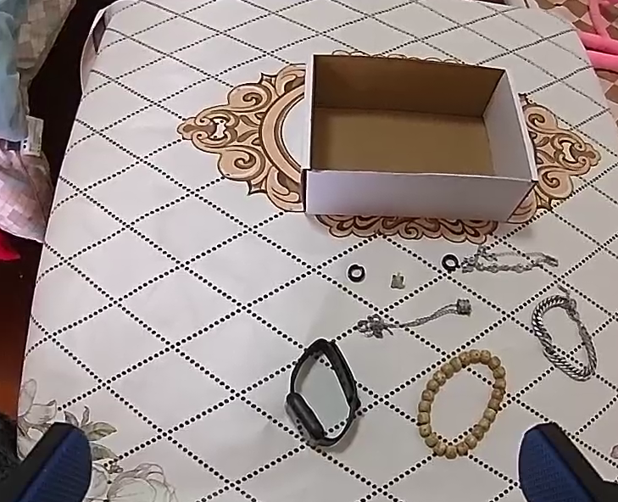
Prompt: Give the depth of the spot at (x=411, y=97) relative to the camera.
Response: 18.3 inches

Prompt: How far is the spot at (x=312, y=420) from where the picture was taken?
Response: 14.0 inches

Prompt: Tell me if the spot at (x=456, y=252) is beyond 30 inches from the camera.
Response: no

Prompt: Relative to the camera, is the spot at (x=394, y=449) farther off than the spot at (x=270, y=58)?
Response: no

